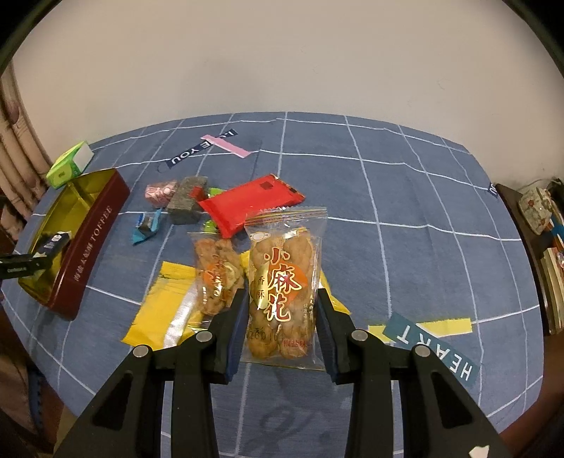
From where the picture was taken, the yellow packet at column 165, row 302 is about 0.172 metres away.
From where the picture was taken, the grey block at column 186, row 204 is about 0.230 metres away.
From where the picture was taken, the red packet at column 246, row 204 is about 0.230 metres away.
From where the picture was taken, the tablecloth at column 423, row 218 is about 0.239 metres away.
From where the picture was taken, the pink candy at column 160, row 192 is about 0.239 metres away.
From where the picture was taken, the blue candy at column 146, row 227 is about 0.218 metres away.
